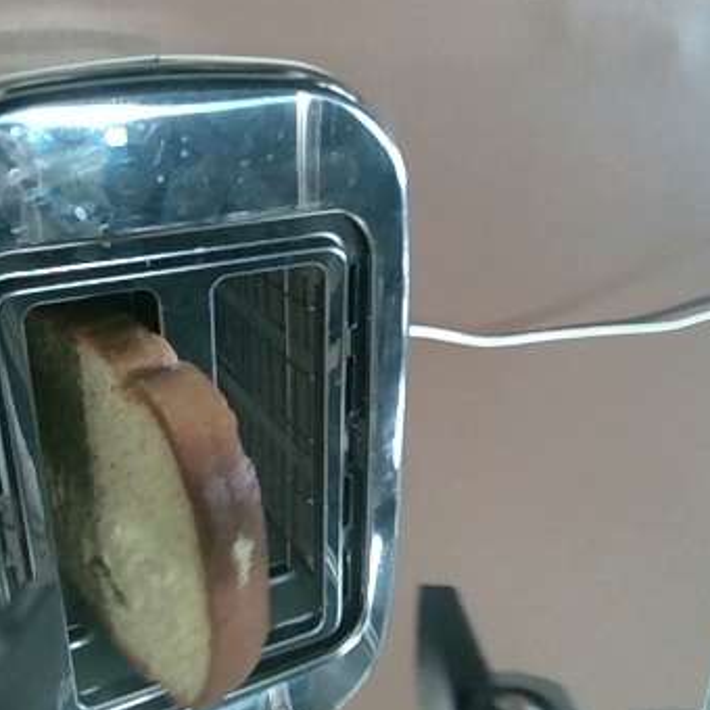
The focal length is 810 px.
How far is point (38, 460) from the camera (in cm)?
22.6
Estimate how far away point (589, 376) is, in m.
0.59
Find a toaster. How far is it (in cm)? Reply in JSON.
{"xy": [214, 197], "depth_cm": 22.0}
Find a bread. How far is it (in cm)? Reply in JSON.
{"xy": [149, 468], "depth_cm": 20.1}
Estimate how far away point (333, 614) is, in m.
0.30
